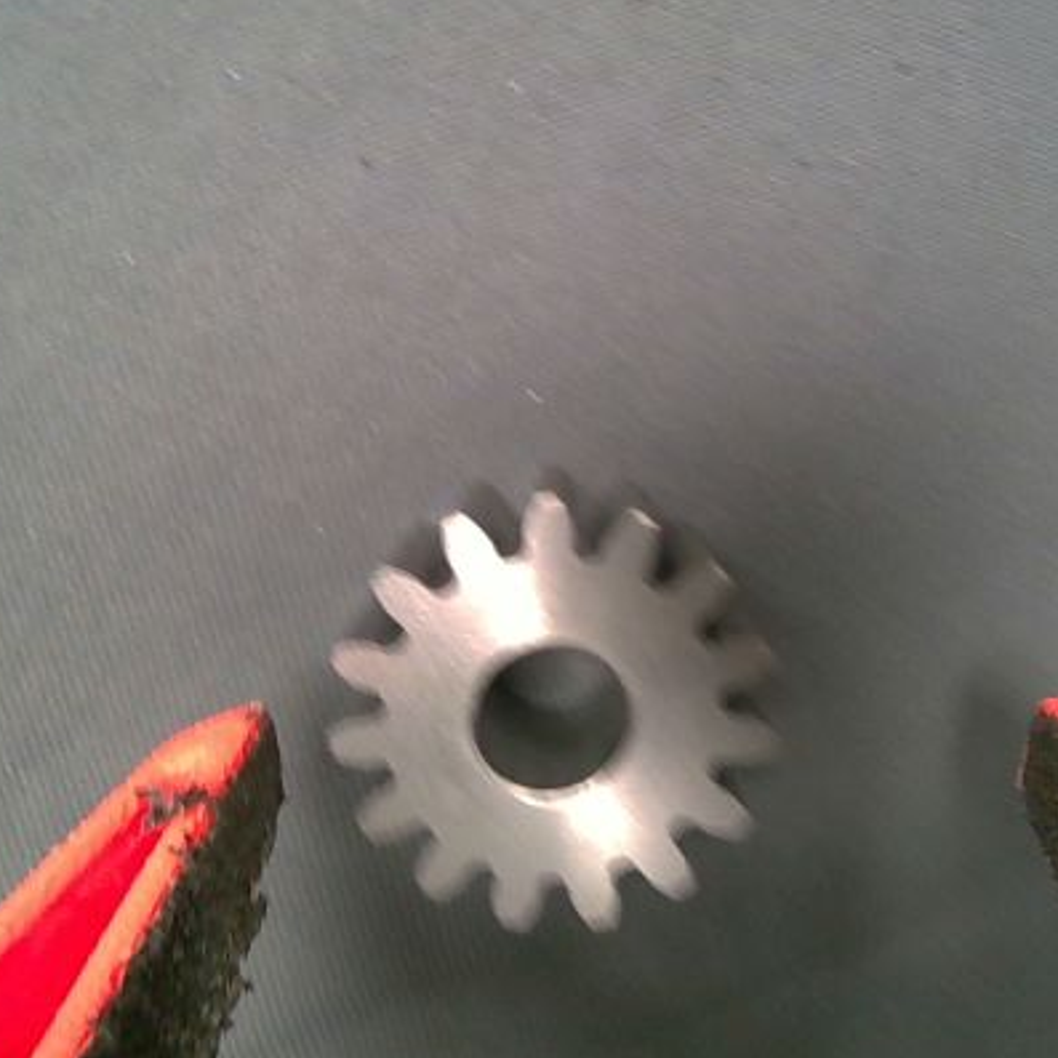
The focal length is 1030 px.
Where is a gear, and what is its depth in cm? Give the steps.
Pixel: (542, 598)
Edges: (552, 494), (552, 883)
Size in pixels = 883 − 494 = 389 px
Real size ≈ 3.7 cm
Distance = focal length × real size ÷ size in pixels = 1030 × 3.7 ÷ 389 = 9.8 cm
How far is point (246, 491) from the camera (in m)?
0.117
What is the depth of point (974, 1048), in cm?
12.8
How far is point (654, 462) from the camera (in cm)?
11.7
